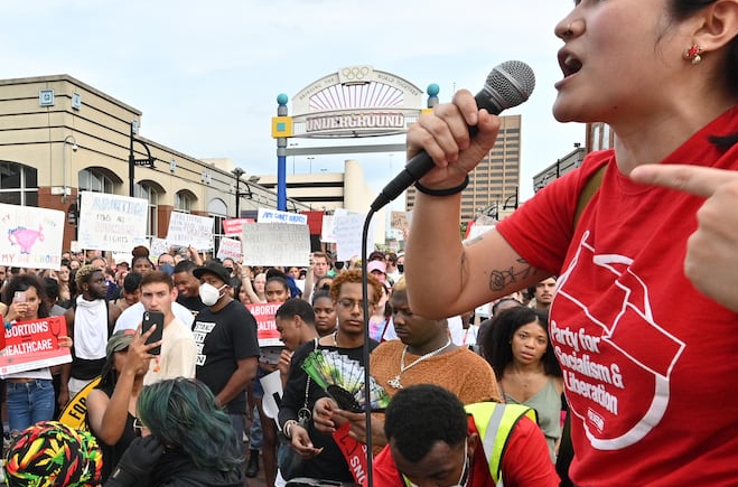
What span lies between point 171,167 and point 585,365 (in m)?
42.2

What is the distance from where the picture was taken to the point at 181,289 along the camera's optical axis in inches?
339

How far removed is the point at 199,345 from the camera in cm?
701

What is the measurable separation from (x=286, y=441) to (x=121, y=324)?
245cm

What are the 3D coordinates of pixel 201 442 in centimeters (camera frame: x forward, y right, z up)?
(296, -65, -77)

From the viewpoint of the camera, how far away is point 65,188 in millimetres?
29880

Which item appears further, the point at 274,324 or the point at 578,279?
the point at 274,324

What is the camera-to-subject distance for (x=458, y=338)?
6.83m

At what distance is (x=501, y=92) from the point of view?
1.92 m

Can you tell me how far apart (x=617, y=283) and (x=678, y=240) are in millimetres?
121

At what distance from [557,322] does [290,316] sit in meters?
5.59

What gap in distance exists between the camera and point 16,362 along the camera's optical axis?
623cm

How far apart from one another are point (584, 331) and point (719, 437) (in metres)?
0.26

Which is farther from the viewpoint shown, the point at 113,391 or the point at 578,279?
the point at 113,391

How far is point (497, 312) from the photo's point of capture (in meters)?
5.56

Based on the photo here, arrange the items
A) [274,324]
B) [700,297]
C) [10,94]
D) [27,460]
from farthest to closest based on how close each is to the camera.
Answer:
[10,94]
[274,324]
[27,460]
[700,297]

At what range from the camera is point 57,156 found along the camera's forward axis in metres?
30.0

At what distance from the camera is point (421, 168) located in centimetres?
170

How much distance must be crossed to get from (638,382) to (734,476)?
0.59 ft

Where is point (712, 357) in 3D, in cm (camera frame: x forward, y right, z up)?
(118, 45, -16)

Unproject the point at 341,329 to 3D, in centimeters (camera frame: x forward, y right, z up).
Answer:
(612, -24, -67)

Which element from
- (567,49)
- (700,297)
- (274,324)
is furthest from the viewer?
(274,324)
